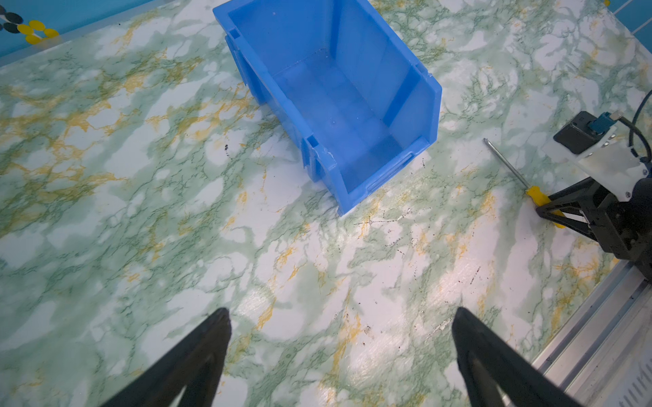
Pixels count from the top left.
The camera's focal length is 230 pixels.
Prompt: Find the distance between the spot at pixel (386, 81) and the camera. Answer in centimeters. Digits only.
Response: 29.4

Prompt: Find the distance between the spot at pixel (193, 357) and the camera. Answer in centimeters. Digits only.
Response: 7.4

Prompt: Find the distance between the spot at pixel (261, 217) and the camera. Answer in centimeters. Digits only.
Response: 30.1

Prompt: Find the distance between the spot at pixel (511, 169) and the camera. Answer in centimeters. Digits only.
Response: 36.1

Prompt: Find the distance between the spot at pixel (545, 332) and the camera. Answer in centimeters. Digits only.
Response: 30.9

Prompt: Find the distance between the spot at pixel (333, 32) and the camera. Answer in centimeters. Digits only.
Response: 32.9

